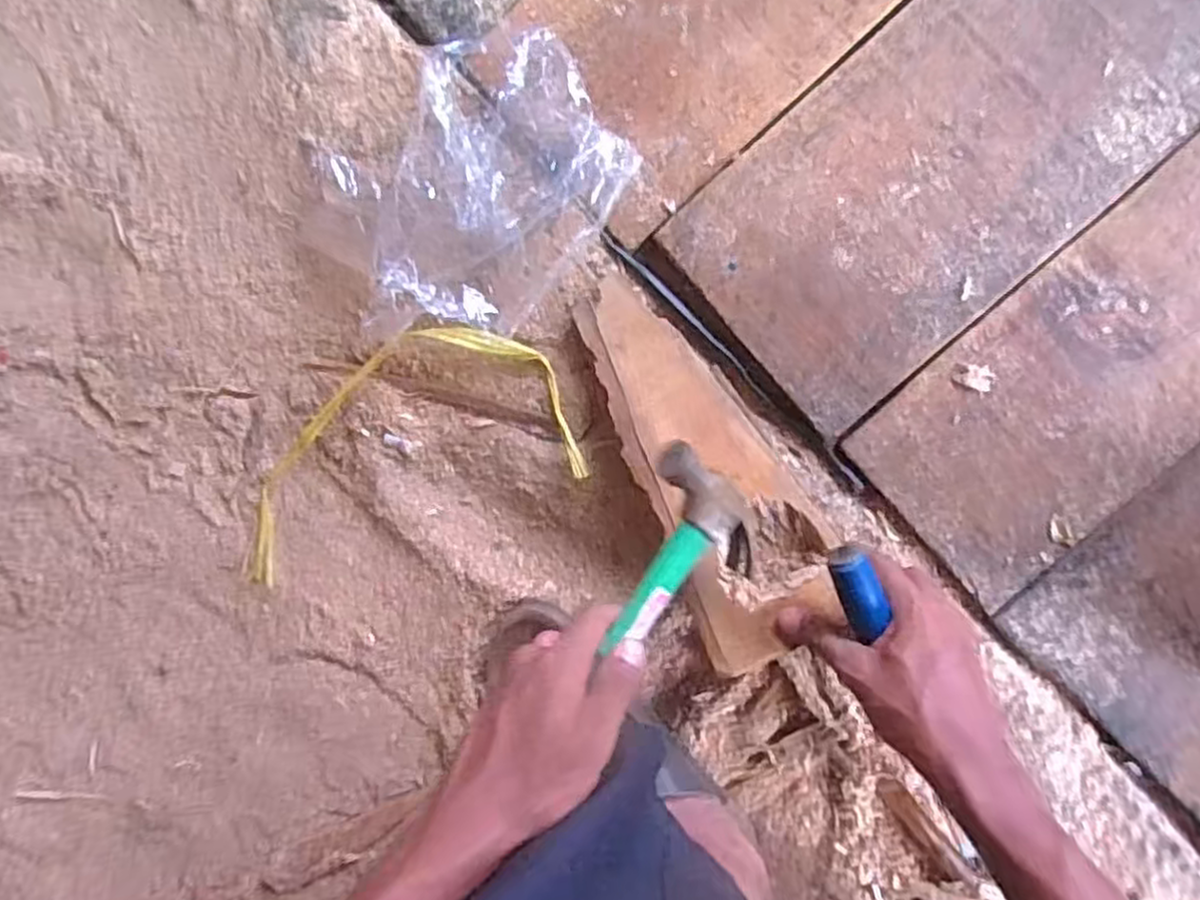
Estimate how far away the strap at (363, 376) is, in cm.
56.0
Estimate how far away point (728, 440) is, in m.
0.49
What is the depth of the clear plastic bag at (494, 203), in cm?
53.0
